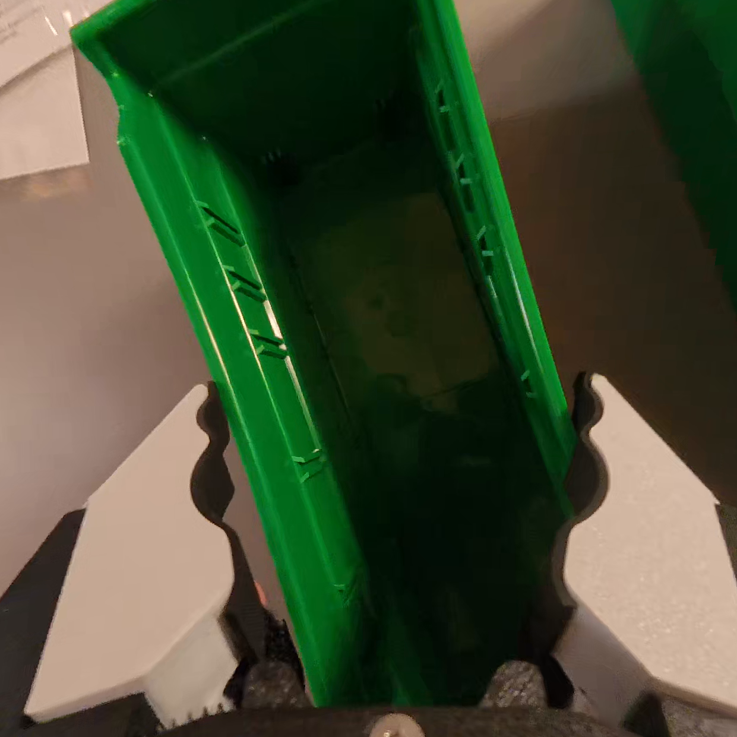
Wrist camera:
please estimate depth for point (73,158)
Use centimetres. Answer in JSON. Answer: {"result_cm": 29.4}
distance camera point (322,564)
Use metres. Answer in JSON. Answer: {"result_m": 0.153}
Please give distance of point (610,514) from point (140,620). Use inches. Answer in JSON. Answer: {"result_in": 3.0}
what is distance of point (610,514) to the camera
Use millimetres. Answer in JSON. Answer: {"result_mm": 78}
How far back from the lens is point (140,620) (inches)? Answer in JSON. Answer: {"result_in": 2.6}
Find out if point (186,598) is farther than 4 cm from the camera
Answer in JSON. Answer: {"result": true}
